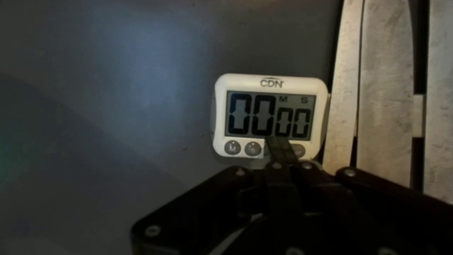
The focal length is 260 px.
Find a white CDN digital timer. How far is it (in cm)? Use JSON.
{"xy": [266, 105], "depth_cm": 18.4}
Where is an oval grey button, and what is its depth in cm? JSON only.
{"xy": [231, 145], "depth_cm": 19.0}
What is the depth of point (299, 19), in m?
0.19
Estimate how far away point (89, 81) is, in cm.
21.0
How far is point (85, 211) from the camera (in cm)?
23.8
